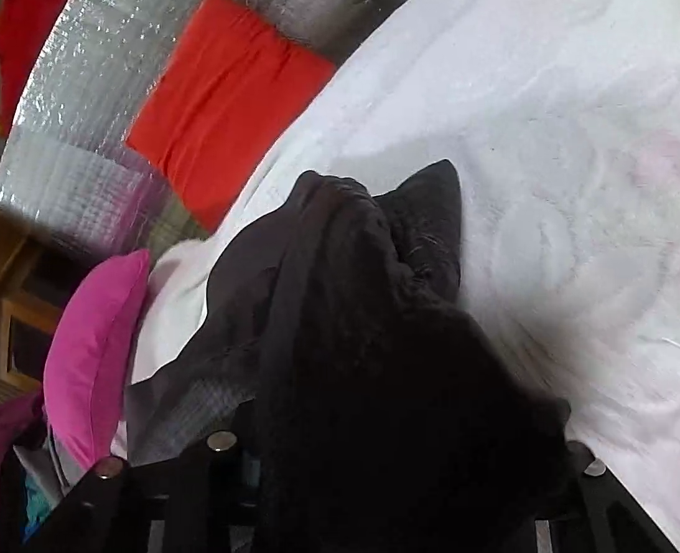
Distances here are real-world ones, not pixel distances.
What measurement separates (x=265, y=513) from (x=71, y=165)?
1003 millimetres

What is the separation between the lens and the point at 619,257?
13.3 centimetres

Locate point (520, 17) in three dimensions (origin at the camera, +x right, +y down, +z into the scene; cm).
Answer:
(14.4, -20.6, 22.9)

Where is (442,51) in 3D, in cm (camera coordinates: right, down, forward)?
(9.3, -20.4, 29.7)

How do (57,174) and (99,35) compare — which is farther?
(57,174)

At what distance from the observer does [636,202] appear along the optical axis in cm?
12.9

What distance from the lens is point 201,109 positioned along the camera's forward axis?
65.3cm

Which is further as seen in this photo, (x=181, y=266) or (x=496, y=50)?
(x=181, y=266)

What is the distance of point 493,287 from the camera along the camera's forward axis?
0.182 m

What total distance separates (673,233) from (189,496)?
18.0 cm

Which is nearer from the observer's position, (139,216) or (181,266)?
(181,266)

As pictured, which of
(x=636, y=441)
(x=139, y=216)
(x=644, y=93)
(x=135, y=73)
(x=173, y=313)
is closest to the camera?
(x=636, y=441)

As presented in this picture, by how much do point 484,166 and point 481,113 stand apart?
0.049m

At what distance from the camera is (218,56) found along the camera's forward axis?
2.037ft

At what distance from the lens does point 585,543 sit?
0.050 metres

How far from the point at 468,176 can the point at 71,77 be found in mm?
899

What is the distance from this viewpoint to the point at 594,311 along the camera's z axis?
137 mm

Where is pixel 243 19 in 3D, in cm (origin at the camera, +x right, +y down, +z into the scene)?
(-19.0, -49.8, 60.7)

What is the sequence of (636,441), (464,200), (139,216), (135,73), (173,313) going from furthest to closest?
1. (139,216)
2. (135,73)
3. (173,313)
4. (464,200)
5. (636,441)

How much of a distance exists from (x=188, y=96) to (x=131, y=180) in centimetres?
31.0

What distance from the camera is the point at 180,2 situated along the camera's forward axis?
608 millimetres

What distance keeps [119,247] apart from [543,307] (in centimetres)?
105.7

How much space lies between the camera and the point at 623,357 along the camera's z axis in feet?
0.395
